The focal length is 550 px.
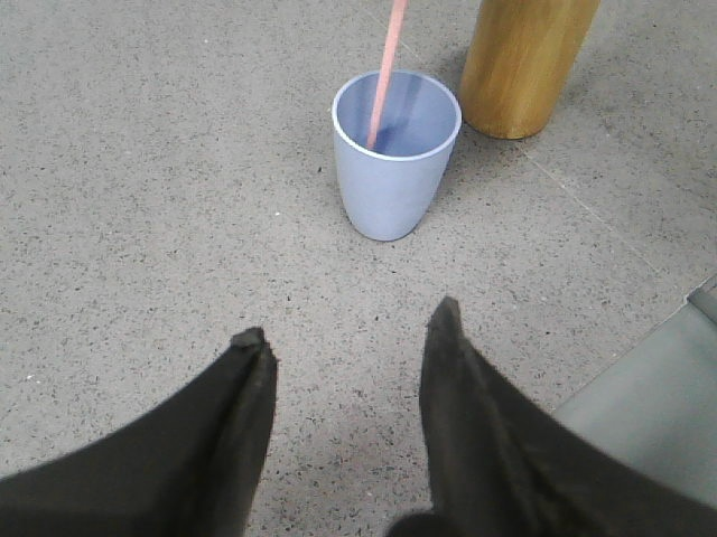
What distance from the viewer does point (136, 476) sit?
6.6cm

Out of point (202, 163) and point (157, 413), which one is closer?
point (157, 413)

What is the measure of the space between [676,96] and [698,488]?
0.347 m

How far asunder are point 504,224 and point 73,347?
313 millimetres

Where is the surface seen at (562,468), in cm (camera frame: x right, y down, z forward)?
(2.6, 2.9, 7.1)

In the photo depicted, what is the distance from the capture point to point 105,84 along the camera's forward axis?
492 millimetres

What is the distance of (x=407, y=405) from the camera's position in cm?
34.2

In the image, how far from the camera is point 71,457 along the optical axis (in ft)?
0.227

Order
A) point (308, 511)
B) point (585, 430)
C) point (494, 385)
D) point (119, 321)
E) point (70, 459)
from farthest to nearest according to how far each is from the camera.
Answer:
1. point (119, 321)
2. point (585, 430)
3. point (308, 511)
4. point (494, 385)
5. point (70, 459)

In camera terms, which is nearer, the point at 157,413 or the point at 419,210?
the point at 157,413

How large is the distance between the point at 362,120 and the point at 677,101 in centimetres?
32.0

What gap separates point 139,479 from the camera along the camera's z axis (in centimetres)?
6.5

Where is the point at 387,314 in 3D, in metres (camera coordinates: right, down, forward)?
(0.019, 0.049, 0.376)

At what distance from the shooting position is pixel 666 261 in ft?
1.340

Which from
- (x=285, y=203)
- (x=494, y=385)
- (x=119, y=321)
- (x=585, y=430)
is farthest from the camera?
(x=285, y=203)

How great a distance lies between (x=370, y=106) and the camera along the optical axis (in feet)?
1.212

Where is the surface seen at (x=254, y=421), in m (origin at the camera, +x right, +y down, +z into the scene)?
(-0.019, 0.033, 0.102)

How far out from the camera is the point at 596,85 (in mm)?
513

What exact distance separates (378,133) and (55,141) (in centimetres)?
27.0

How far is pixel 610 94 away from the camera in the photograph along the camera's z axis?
0.507 meters

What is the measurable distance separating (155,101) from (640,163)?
41.7 cm

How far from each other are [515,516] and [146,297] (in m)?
0.347

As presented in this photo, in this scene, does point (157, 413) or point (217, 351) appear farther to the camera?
point (217, 351)
